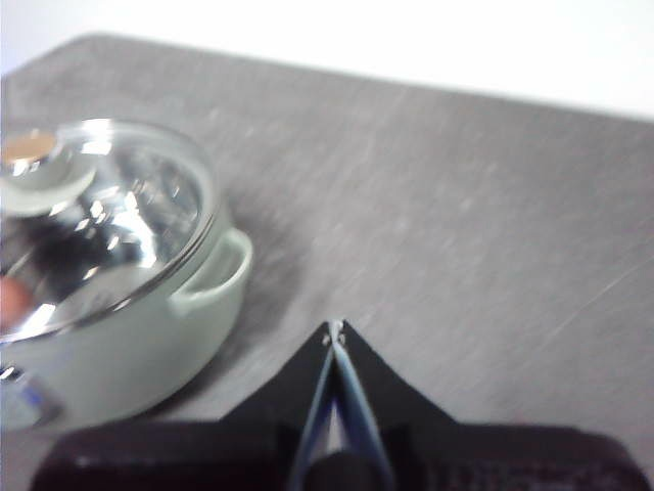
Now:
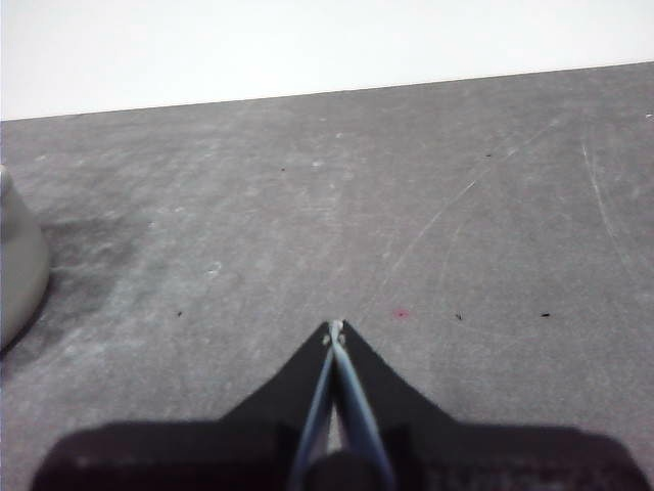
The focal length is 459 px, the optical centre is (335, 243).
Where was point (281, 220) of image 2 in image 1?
[430, 273]
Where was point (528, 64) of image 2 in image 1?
out of view
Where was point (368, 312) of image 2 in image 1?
[498, 413]
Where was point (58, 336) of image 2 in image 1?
[247, 348]
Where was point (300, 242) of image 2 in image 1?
[445, 309]
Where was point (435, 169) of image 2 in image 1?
[586, 252]
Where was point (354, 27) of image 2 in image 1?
[539, 37]
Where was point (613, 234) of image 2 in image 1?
out of view
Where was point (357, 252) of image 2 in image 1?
[495, 338]
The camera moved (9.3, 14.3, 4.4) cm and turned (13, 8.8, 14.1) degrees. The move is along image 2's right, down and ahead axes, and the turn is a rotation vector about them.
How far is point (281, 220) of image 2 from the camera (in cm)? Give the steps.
In image 1: (430, 273)
Lens distortion: small
Without the rotation = (430, 273) rotated by (-13, -8.8, -14.1) degrees = (378, 362)
Disparity in y = 362 - 220 = 142 px
Pixels from centre = 362 - 243 = 119 px
Depth = (focal length × move down - pixels from centre × move ahead) / disparity = (459 × 14.3 - 119 × 4.4) / 142 = (6563.7 - 523.6) / 142 = 6040.1 / 142 = 42.5 cm
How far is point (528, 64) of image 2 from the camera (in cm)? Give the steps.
In image 1: out of view, so can't triangulate
Depth ≈ 69.7 cm
